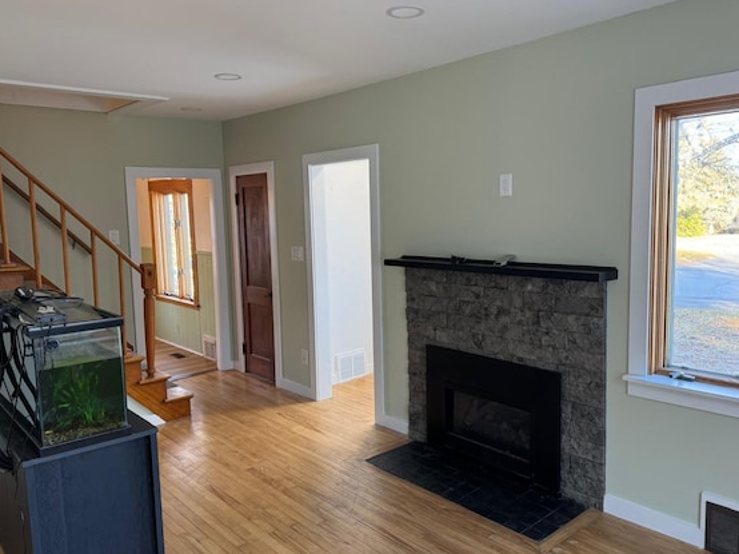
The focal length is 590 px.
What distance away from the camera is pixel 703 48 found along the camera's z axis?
8.19 feet

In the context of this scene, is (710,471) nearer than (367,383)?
Yes

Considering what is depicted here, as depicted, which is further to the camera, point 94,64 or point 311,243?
point 311,243

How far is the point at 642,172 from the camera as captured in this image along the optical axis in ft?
8.98

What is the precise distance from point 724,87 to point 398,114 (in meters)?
2.02

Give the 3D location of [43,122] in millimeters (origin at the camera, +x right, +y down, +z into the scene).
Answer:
(-2620, -1244, 4782)

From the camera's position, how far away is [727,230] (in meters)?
2.61

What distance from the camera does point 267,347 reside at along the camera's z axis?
220 inches

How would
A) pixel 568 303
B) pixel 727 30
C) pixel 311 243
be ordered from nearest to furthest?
1. pixel 727 30
2. pixel 568 303
3. pixel 311 243

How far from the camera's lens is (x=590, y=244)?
2.98m

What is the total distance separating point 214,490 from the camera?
3.46m

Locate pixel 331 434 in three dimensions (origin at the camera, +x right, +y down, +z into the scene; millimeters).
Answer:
(-273, 1135, 4246)

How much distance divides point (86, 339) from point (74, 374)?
13 centimetres

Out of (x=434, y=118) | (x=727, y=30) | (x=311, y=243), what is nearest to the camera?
(x=727, y=30)

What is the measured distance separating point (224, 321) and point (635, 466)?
13.7 feet

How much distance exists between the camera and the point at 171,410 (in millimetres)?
4648

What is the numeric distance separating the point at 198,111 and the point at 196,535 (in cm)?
353

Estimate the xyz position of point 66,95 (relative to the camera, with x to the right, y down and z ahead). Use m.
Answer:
(-2.40, -1.44, 4.71)

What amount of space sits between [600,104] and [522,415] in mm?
1761

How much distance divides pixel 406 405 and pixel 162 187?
4723 millimetres

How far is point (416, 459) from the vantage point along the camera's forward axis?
3.74 meters

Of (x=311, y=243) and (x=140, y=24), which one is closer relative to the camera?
(x=140, y=24)

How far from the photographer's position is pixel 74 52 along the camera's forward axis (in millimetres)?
3200
